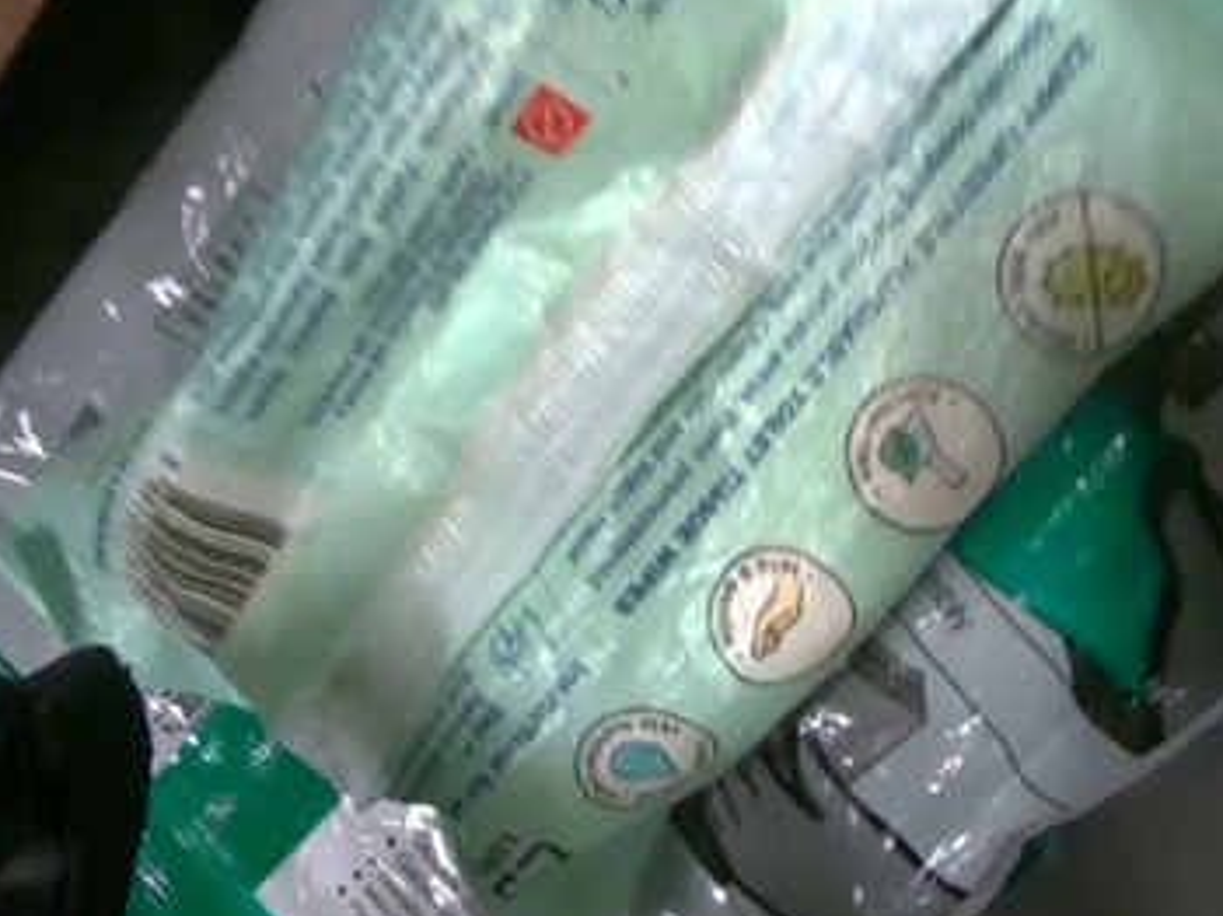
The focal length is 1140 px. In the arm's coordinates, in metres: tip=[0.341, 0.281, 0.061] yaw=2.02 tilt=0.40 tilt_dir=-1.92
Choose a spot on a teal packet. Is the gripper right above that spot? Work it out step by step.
Teal packet: pixel (805, 134)
Where the gripper would land: (747, 684)
Gap right in the picture ≈ 0.003 m
Gap up in the picture ≈ 0.048 m
Picture right, in the arm's axes = (cos(yaw), sin(yaw)) = (cos(2.02), sin(2.02)) = (-0.434, 0.901)
Picture up, in the arm's axes = (-sin(yaw), cos(yaw)) = (-0.901, -0.434)
Move = gap right × picture right + gap up × picture up = 0.003 × (-0.434, 0.901) + 0.048 × (-0.901, -0.434) = (-0.045, -0.018) m
New position = tip + move = (0.341, 0.281) + (-0.045, -0.018) = (0.296, 0.263) m
Distance to move = √((-0.045)² + (-0.018)²) = 0.048 m
Lined up (within 0.02 m)? 0.048 ≥ 0.02, so no
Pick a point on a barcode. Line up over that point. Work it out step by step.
Barcode: pixel (200, 540)
Where the gripper would land: (747, 684)
Gap right in the picture ≈ -0.055 m
Gap up in the picture ≈ 0.008 m
Picture right, in the arm's axes = (cos(yaw), sin(yaw)) = (cos(2.02), sin(2.02)) = (-0.434, 0.901)
Picture up, in the arm's axes = (-sin(yaw), cos(yaw)) = (-0.901, -0.434)
Move = gap right × picture right + gap up × picture up = -0.055 × (-0.434, 0.901) + 0.008 × (-0.901, -0.434) = (0.017, -0.053) m
New position = tip + move = (0.341, 0.281) + (0.017, -0.053) = (0.358, 0.228) m
Distance to move = √(0.017² + (-0.053)²) = 0.056 m
Already lined up (within 0.02 m)? 0.056 ≥ 0.02, so no
